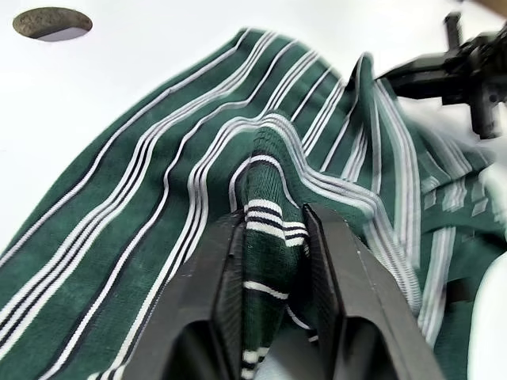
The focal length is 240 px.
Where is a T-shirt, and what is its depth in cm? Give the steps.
Location: (360, 156)
Opposite edges: (39, 204), (491, 204)
Span in pixels = 491 - 39 = 452 px
Real span ≈ 28.6 cm
Distance from the camera = focal length · real span / span in pixels = 240 · 28.6 / 452 = 15.2 cm
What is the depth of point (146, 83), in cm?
16.8
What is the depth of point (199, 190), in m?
0.118
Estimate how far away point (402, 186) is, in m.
0.156
